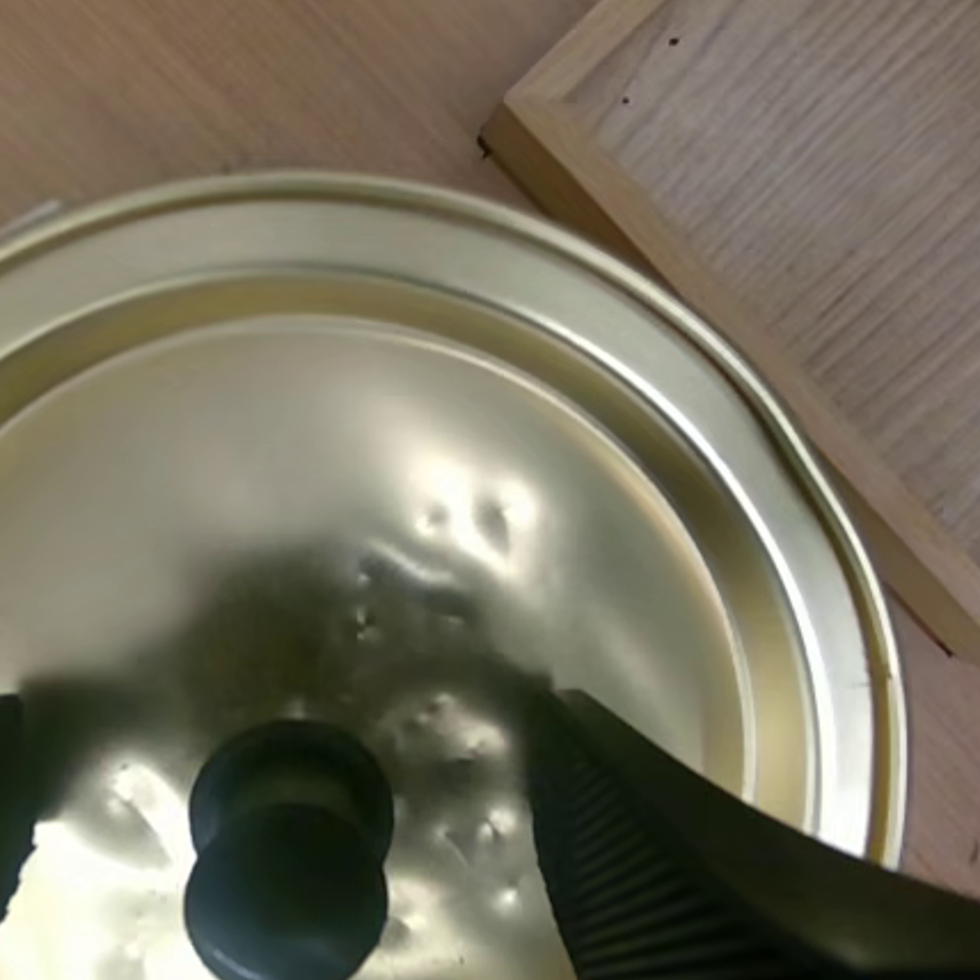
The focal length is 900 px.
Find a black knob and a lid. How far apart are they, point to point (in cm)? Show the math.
Black knob: at (294, 802), depth ≈ 10.2 cm
Lid: at (223, 447), depth ≈ 12.4 cm
Gap across the image ≈ 4.4 cm
Depth gap = 12.4 - 10.2 = 2.2 cm
Distance = √(gap across the image² + depth gap²) = √(4.4² + 2.2²) = 4.9 cm
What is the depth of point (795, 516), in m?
0.12
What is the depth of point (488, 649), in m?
0.12
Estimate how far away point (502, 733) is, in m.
0.12
